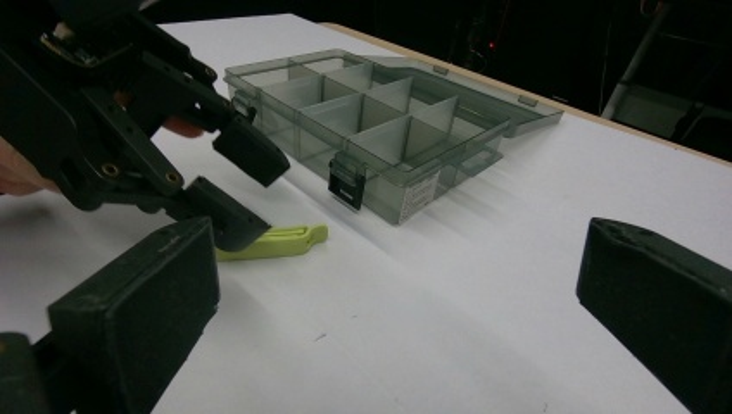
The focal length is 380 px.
pixel (353, 102) distance from lens: 28.8 cm
pixel (451, 226) distance from lens: 23.9 cm
pixel (54, 209) distance from lens: 21.5 cm
pixel (523, 370) distance from lens: 16.5 cm
